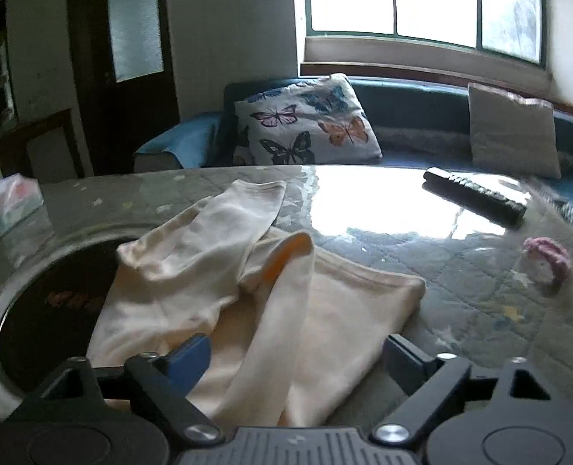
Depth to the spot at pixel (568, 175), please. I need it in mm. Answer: Around 1387 mm.
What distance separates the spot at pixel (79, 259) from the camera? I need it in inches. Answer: 13.3 in.
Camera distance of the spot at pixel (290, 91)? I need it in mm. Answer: That's 1522 mm.
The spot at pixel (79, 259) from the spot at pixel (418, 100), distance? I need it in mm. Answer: Straight line: 1723 mm.
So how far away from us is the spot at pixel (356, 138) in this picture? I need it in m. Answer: Close to 1.429 m.
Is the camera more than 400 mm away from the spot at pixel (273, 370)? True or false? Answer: false
